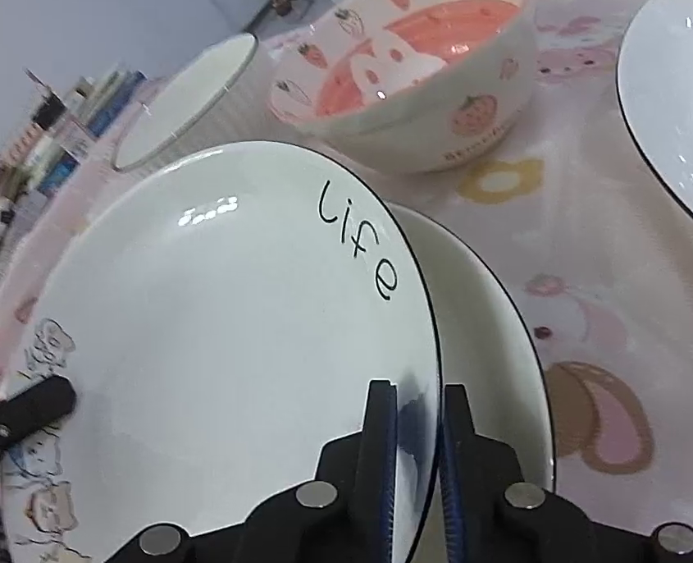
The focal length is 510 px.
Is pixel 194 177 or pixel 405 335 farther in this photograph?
pixel 194 177

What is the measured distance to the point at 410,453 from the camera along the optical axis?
109 mm

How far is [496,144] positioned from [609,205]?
62 mm

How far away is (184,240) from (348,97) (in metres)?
0.104

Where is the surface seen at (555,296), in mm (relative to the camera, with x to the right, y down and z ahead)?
(65, 5, 148)

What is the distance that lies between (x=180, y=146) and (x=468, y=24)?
0.156 m

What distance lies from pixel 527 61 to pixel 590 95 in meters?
0.046

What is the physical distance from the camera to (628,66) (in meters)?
0.140

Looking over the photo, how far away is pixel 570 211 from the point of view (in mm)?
161

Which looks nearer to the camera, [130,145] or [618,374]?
[618,374]

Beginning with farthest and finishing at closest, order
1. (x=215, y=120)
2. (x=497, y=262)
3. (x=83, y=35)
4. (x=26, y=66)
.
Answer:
1. (x=83, y=35)
2. (x=26, y=66)
3. (x=215, y=120)
4. (x=497, y=262)

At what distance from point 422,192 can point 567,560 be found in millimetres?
168

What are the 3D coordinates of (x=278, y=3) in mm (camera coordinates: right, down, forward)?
(-501, -1851, 3003)

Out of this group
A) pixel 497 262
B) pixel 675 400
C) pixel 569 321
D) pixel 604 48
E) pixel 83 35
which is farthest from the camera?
pixel 83 35

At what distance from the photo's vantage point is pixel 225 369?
0.602 ft

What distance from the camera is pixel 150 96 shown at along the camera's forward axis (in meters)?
0.511

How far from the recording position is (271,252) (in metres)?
0.187

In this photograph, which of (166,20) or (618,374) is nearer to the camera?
(618,374)

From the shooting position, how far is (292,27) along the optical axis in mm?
2736

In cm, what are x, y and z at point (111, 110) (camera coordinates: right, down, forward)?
(-29.5, -20.5, 54.8)

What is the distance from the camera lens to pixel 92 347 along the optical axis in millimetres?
210

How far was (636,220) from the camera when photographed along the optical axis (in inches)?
5.67

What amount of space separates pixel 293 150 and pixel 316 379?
0.254 ft
